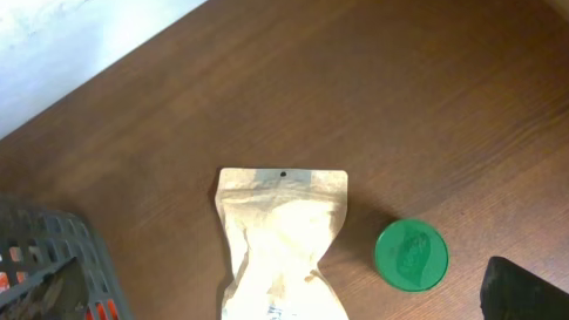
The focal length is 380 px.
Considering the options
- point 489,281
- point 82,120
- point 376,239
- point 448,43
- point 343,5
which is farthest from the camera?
point 82,120

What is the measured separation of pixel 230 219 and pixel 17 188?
0.339 meters

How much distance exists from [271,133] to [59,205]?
1.022 feet

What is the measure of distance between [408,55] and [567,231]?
26.6 centimetres

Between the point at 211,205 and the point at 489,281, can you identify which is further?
the point at 211,205

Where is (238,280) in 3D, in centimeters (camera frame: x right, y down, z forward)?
(-5.0, 13.3, 42.9)

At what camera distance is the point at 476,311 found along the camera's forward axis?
1.330 feet

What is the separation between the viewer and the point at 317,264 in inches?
17.53

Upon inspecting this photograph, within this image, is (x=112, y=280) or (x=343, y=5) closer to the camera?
(x=112, y=280)

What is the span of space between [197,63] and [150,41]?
9.0cm

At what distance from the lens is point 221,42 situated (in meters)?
0.540

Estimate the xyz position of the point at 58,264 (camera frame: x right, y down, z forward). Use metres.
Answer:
(-0.220, 0.101, 0.376)

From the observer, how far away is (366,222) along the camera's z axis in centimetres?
44.7

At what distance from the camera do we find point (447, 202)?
1.426ft

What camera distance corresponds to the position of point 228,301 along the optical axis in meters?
0.429

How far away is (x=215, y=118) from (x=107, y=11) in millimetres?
197

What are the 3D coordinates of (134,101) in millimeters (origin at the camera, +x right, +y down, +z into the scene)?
(-216, -85, 544)

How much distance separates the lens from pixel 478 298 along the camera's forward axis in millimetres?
408

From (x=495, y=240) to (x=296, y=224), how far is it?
8.60 inches

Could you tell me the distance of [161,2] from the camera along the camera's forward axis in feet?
1.706

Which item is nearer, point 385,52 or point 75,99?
point 385,52

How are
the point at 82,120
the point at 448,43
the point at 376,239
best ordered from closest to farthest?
the point at 376,239 → the point at 448,43 → the point at 82,120

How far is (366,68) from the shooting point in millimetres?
490
